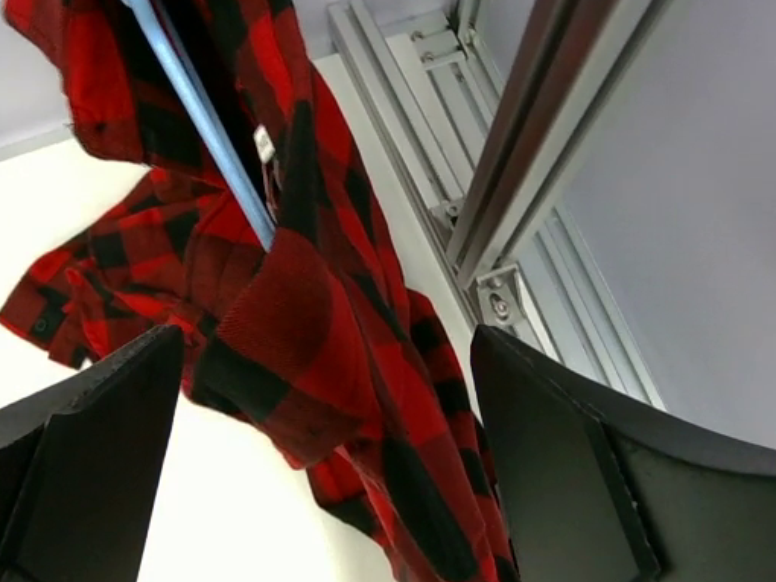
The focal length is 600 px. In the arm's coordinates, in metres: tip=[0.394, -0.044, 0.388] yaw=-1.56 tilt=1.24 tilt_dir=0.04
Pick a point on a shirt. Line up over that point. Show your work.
Shirt: at (312, 343)
Going straight down, the gripper lands at: (323, 335)
Error right in the picture ≈ -0.002 m
Error up in the picture ≈ -0.003 m
Picture right, in the arm's axes = (cos(yaw), sin(yaw)) = (cos(-1.56), sin(-1.56)) = (0.011, -1.000)
Picture up, in the arm's axes = (-sin(yaw), cos(yaw)) = (1.000, 0.011)
Move = error right × picture right + error up × picture up = -0.002 × (0.011, -1.000) + (-0.003) × (1.000, 0.011) = (-0.003, 0.002) m
New position = tip + move = (0.394, -0.044) + (-0.003, 0.002) = (0.391, -0.042) m
Distance to move = √((-0.003)² + 0.002²) = 0.004 m
Lined up before moving (within 0.02 m)? 0.004 < 0.02, so yes
